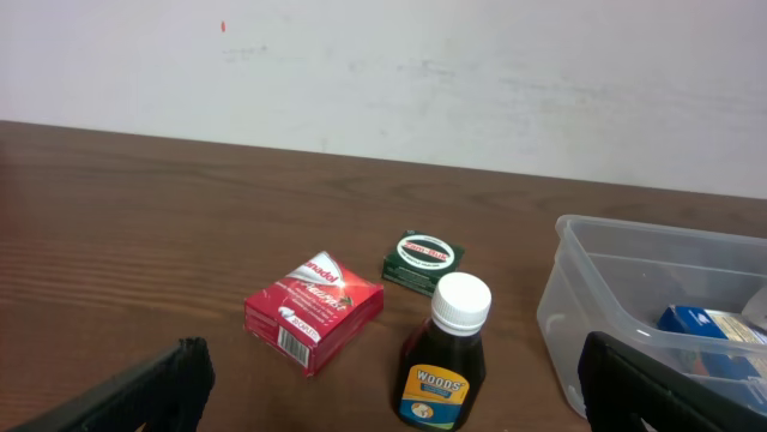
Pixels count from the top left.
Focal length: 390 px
Operator: With y measured downward from the top of the image, whose center has the higher y number, the dark bottle seen at (440,376) or the white cap seen at (461,298)?
Robot: the dark bottle
Operator: Scanned at equal distance, which of the white cap seen at (461,298) or the red box seen at (307,313) would fill fewer pixels of a time-of-flight sensor's image?
Robot: the white cap
